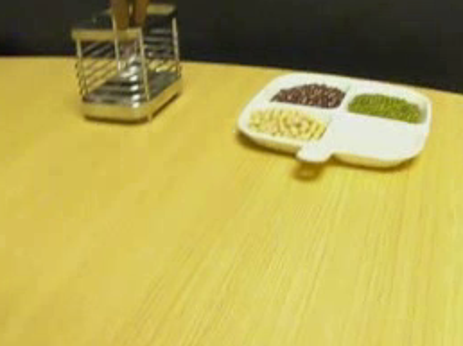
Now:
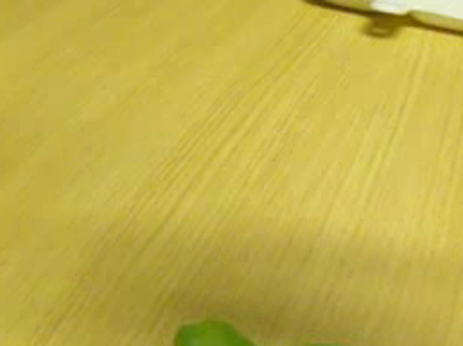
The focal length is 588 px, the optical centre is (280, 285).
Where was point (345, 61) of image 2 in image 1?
[278, 207]
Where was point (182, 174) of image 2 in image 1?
[148, 320]
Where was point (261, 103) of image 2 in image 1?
[208, 252]
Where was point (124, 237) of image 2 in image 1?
out of view
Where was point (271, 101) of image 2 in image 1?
[216, 249]
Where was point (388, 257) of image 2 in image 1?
out of view
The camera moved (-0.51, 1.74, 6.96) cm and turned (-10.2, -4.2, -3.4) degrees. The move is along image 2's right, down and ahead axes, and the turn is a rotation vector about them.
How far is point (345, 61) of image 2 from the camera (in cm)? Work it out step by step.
Same point in image 1: (278, 207)
Lens distortion: too large to triangulate
Estimated depth ~ 33.0 cm
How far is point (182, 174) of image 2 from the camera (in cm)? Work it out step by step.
Same point in image 1: (148, 320)
Lens distortion: too large to triangulate
Estimated depth ~ 25.7 cm
